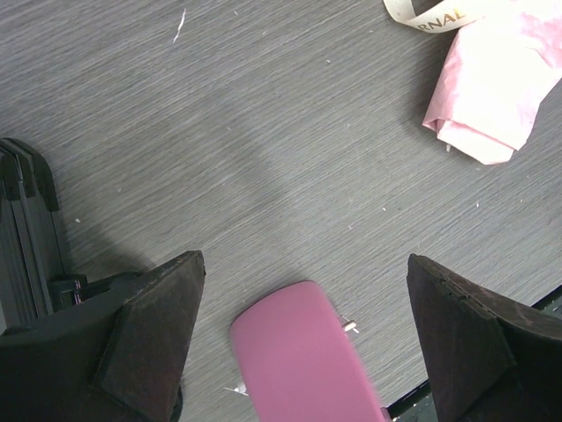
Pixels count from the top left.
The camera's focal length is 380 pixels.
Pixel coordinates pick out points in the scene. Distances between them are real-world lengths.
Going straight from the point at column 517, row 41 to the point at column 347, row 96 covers 139 millimetres.
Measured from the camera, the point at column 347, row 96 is 308 millimetres away.
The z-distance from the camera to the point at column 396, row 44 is 310 millimetres.
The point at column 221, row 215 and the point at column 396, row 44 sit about 202 millimetres from each other.
